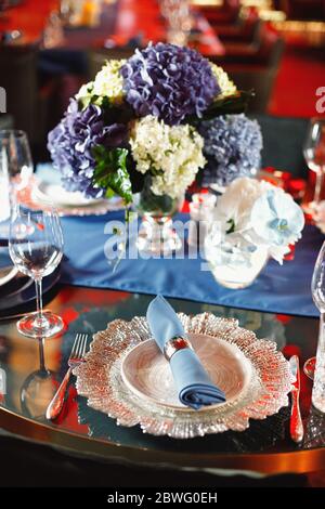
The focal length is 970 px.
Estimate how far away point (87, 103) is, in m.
1.805
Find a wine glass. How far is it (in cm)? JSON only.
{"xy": [36, 262], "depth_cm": 163.1}
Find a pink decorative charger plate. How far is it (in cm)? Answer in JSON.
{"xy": [156, 393], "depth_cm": 143.1}
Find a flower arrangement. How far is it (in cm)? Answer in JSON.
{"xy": [141, 122], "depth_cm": 176.0}
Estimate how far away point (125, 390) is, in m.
1.447
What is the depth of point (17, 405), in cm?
143.9
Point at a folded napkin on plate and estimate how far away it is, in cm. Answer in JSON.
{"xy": [182, 359], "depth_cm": 144.2}
